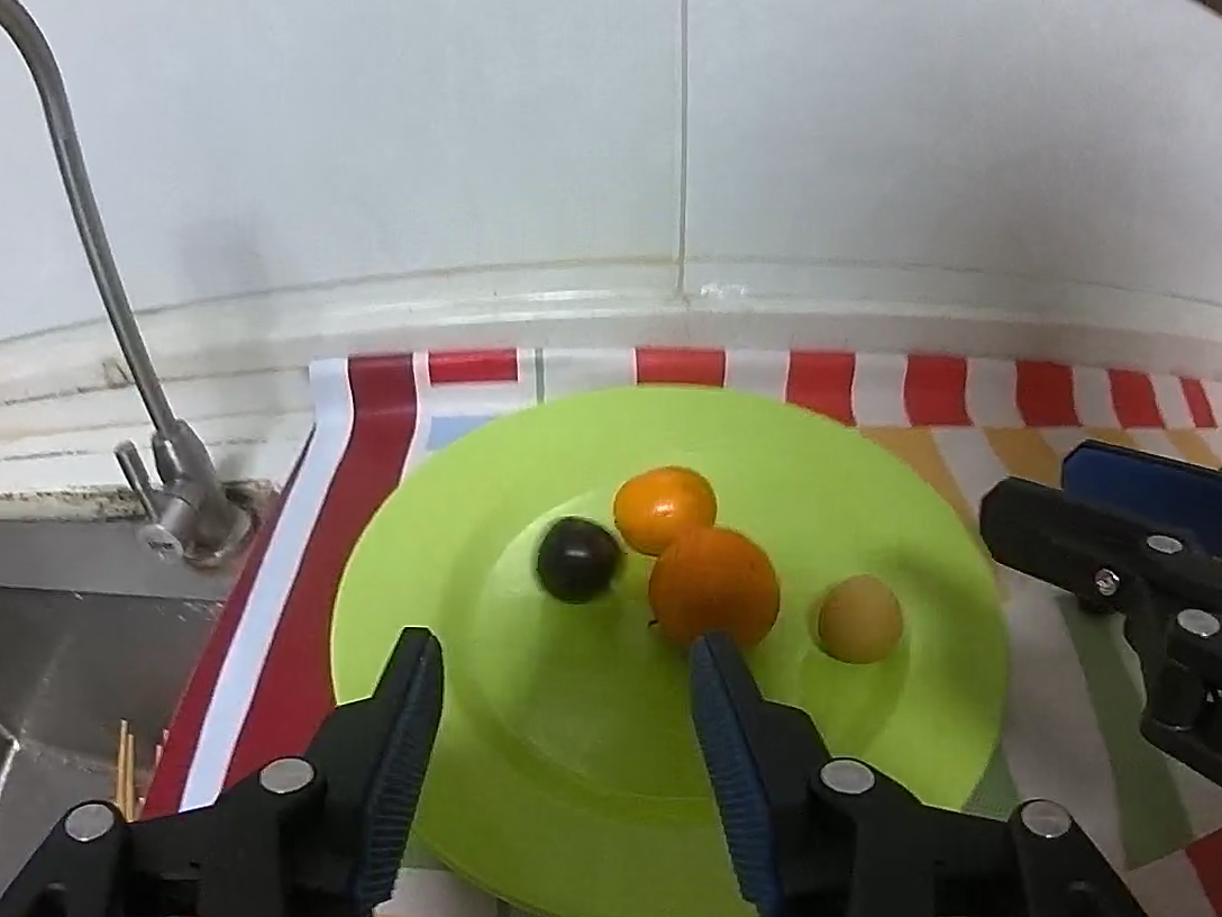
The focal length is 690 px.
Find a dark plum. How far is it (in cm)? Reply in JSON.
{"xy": [578, 560], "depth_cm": 21.4}
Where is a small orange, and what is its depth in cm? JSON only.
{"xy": [663, 508], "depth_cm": 22.8}
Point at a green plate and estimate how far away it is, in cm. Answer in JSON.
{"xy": [935, 719], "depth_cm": 17.2}
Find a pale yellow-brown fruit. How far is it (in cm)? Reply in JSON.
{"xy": [859, 620], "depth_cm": 19.2}
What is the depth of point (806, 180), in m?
0.277
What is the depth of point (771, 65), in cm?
24.4
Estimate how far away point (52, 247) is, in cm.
28.4
